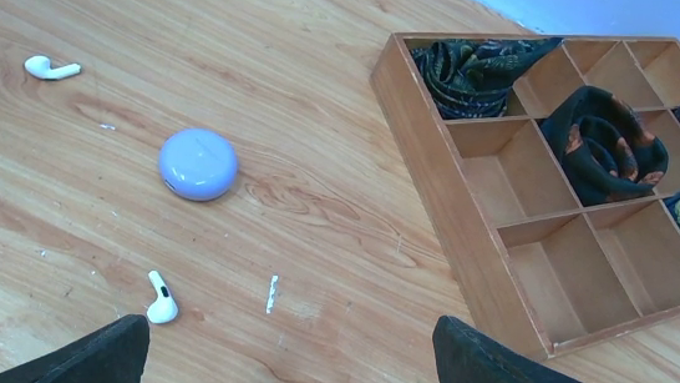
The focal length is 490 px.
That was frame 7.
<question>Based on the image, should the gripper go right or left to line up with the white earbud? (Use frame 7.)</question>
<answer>Left</answer>
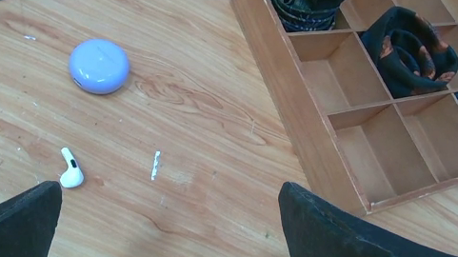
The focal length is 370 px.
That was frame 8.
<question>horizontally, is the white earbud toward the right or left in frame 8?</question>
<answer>Left</answer>
